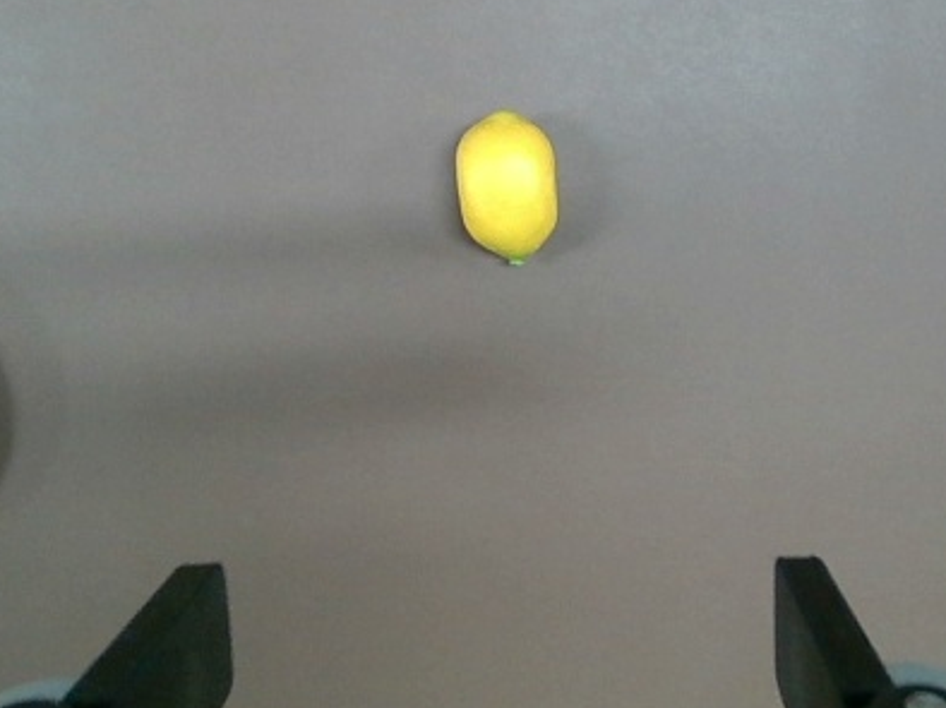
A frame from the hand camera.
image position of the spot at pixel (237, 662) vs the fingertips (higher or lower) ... lower
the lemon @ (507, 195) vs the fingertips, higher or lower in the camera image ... higher
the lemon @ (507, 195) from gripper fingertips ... 37.8 centimetres
